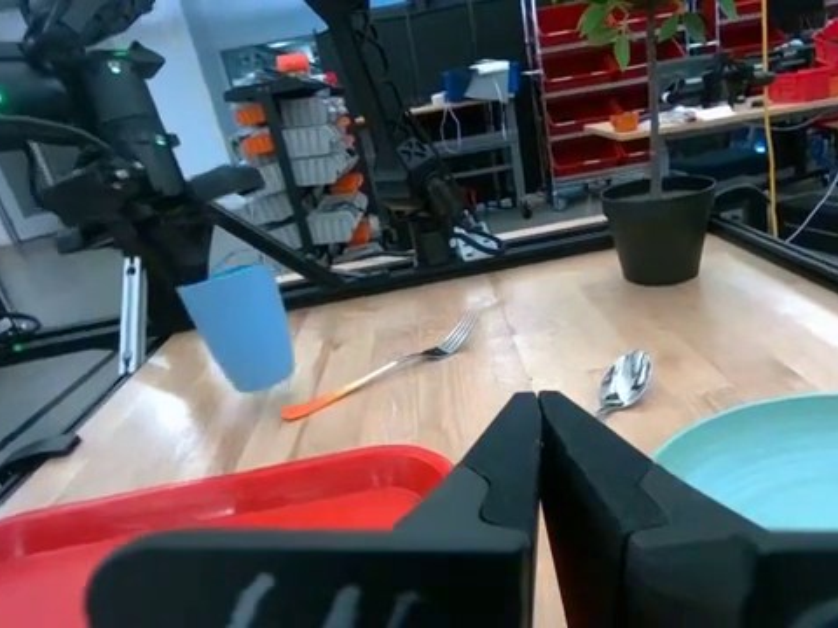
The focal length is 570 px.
Compared with the fingertips, the fork at <444, 349> sits off to the side by 4.4 cm to the left.
Between the red plastic tray at <6, 578> and the round mint-green plate at <816, 461>, the end-of-arm tool is nearest to the round mint-green plate.
The straight-line distance between the gripper tips and the spoon at <625, 381> is 30.9 cm.
